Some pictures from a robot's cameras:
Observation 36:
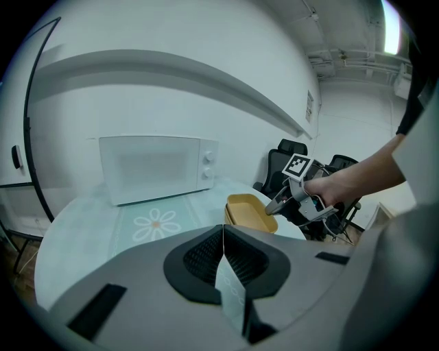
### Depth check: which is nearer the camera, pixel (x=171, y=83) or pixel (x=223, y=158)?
pixel (x=171, y=83)

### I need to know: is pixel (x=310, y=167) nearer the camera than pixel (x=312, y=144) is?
Yep

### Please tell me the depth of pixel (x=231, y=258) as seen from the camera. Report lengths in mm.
89

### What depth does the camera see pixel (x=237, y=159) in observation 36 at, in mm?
1045

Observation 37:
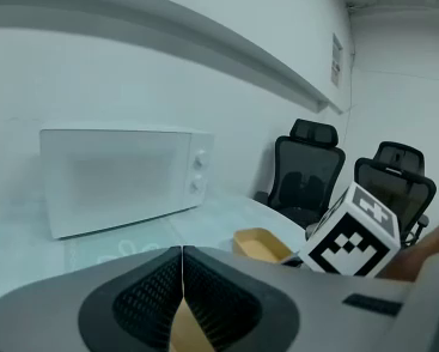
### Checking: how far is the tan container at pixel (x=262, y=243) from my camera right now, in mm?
487

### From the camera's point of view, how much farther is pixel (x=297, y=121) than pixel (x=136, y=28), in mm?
737

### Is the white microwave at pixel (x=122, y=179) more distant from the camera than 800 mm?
Nope

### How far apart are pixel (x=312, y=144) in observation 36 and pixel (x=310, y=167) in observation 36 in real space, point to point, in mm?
2797

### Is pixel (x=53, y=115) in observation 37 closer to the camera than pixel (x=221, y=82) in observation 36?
Yep

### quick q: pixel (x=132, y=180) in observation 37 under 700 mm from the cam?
Yep

